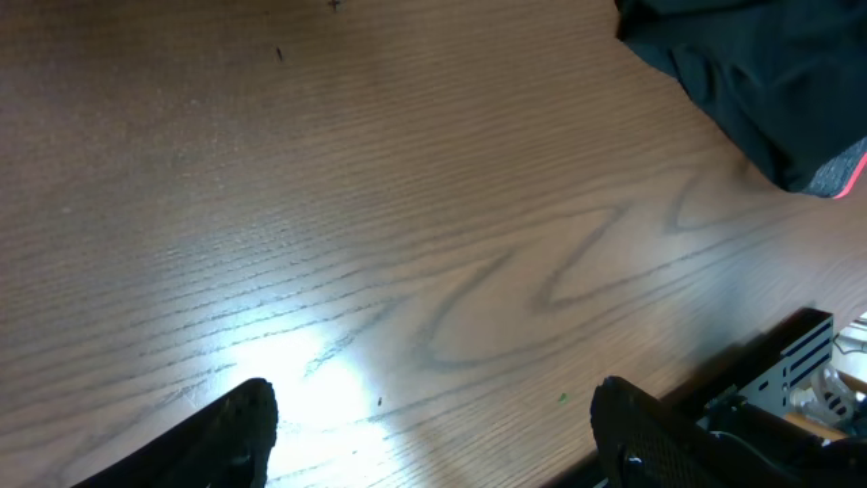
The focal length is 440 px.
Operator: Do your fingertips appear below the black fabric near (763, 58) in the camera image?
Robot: Yes.
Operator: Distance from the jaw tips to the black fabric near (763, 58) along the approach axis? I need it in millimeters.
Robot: 278mm.
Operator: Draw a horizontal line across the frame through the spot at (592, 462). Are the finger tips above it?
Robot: Yes.
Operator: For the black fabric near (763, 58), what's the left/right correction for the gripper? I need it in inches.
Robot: Right 9.5in.
